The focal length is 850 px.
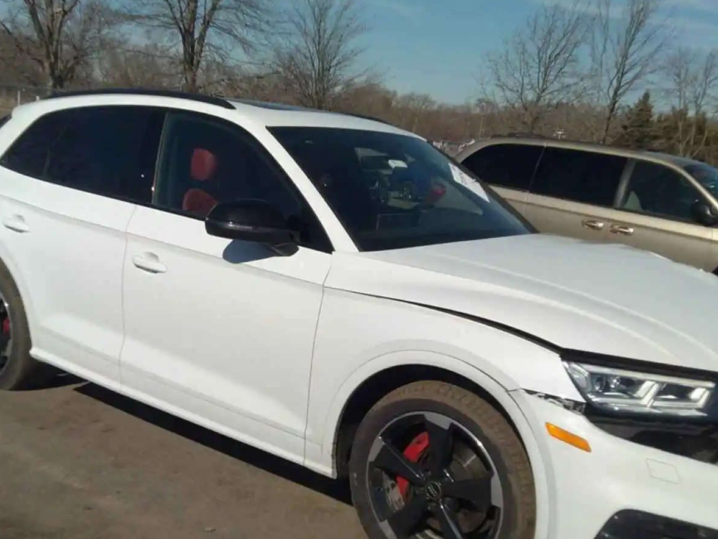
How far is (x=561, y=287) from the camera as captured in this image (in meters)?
3.23

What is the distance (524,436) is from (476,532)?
20.3 inches

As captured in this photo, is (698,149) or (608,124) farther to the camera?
(698,149)

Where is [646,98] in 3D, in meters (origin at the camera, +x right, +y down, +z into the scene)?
(10.33, -6.11, 30.95)

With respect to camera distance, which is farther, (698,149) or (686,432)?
(698,149)

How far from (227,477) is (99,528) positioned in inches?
29.2

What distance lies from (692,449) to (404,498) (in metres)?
1.12

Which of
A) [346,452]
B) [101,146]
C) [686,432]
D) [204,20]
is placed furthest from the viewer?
[204,20]

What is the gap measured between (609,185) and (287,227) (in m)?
6.30

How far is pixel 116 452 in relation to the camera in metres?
4.36

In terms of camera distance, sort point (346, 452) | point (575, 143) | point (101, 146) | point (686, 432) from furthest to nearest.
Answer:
point (575, 143) > point (101, 146) > point (346, 452) > point (686, 432)

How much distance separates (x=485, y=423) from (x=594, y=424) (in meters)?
0.39

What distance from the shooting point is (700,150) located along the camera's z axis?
44793 millimetres

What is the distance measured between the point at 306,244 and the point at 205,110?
105 centimetres

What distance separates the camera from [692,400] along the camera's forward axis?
2.84 metres

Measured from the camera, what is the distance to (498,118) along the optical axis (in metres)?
27.6

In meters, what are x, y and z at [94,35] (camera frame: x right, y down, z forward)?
(-6.25, -5.50, 20.64)

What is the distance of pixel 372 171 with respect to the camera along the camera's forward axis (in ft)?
13.6

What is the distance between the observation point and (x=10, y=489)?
153 inches

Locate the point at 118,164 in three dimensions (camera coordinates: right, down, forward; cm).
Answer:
(-124, -54, 445)

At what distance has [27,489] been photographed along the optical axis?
389 cm

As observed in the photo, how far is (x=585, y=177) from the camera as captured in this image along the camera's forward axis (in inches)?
364

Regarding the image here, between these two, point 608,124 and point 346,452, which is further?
point 608,124
